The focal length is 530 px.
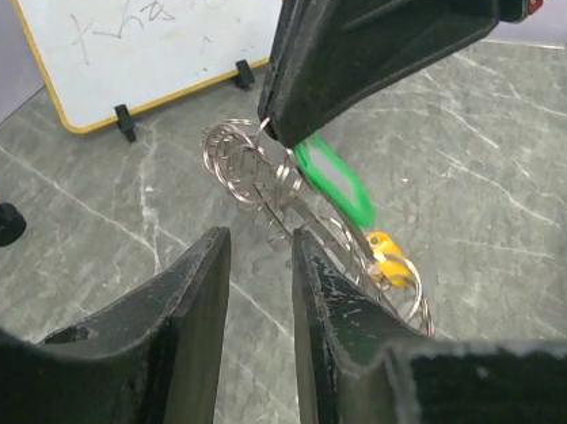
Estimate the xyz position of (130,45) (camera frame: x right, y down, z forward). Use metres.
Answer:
(-0.176, -0.193, 0.601)

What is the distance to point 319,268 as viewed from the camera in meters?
0.113

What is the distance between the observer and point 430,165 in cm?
50.1

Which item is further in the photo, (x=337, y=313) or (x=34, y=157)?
(x=34, y=157)

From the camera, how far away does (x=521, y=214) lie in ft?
1.470

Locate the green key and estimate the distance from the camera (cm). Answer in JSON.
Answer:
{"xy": [338, 183], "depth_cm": 16.7}

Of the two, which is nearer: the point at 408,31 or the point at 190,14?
the point at 408,31

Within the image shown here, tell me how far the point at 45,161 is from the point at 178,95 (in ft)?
0.545

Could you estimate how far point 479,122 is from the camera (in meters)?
0.533

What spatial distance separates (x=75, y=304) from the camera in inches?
17.78

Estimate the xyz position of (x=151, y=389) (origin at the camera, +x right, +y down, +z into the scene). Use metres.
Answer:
(-0.018, 0.024, 0.072)

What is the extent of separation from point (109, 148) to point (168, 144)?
2.78 inches

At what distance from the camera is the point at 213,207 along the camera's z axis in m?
0.505

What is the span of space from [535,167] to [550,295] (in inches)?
5.45

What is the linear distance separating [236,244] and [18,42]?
439 mm

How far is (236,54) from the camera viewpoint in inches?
24.27

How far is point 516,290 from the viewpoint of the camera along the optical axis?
15.83 inches

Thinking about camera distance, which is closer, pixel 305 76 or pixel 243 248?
pixel 305 76
